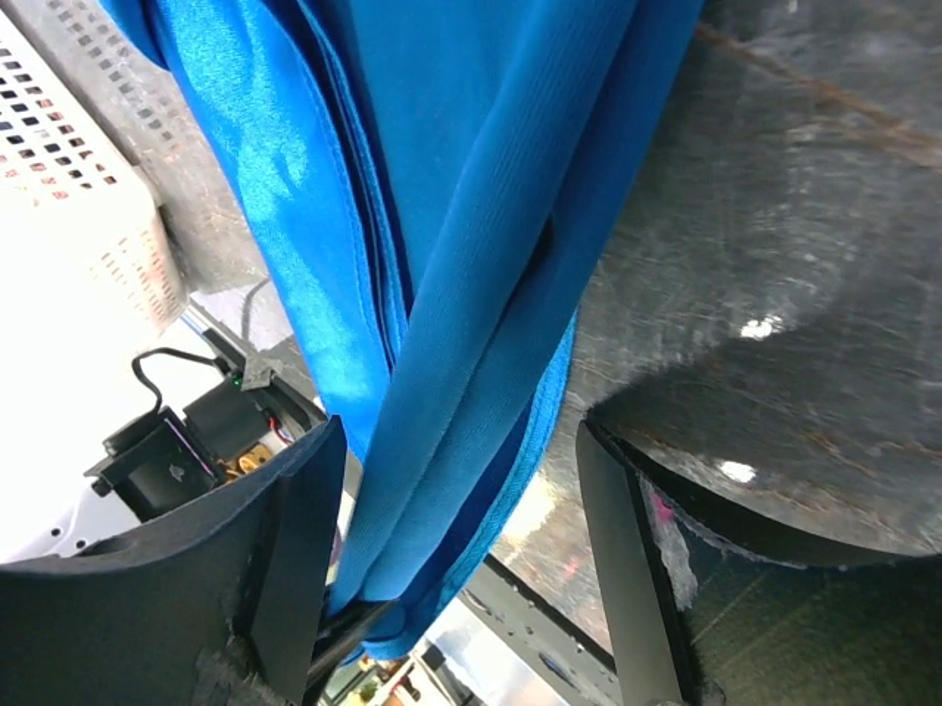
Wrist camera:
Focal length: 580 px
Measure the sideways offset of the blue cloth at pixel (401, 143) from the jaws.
1.3 cm left.
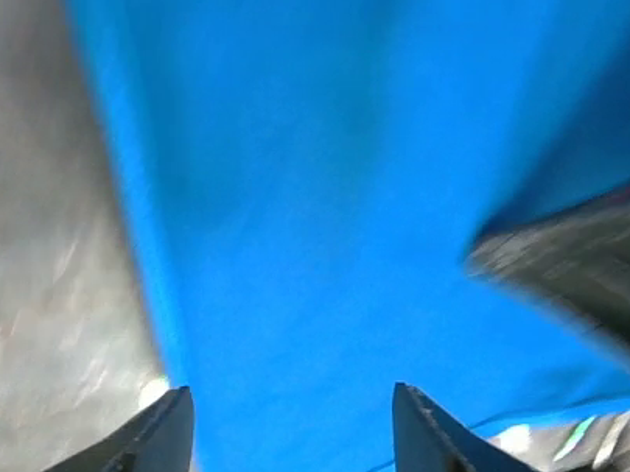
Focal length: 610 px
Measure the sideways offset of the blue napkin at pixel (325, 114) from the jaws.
1.0 cm right.
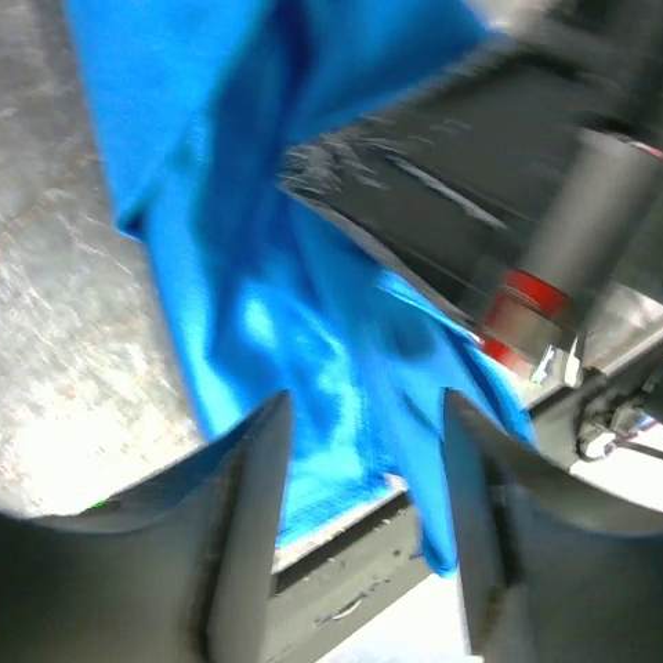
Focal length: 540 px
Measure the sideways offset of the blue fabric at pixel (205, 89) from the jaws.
4.2 cm left.
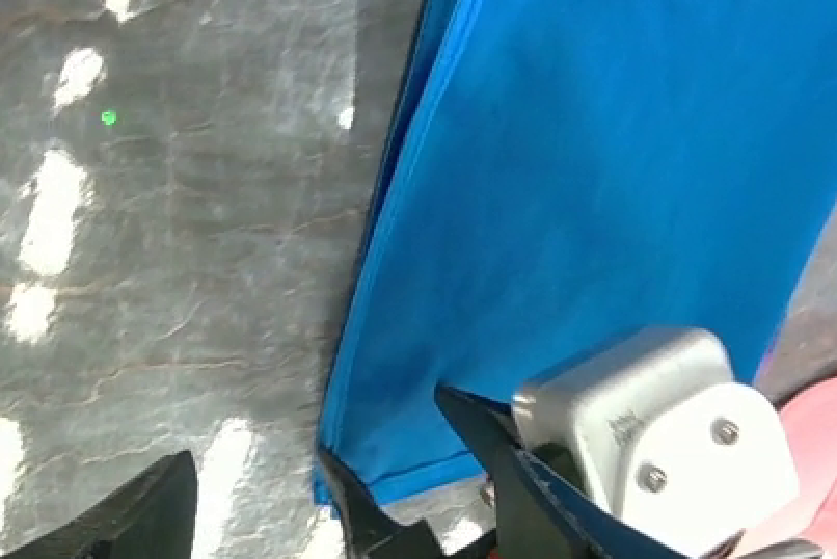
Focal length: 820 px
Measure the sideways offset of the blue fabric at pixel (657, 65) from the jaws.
11.0 cm right.
